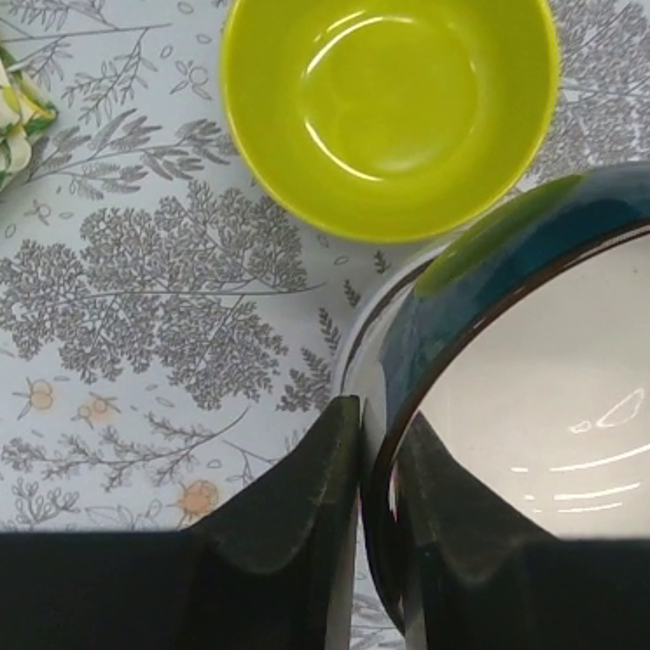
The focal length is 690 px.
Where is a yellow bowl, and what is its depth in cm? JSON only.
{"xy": [390, 58], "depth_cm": 26.6}
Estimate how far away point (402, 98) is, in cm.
27.0
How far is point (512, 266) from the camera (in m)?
0.106
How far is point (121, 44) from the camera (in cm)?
30.5
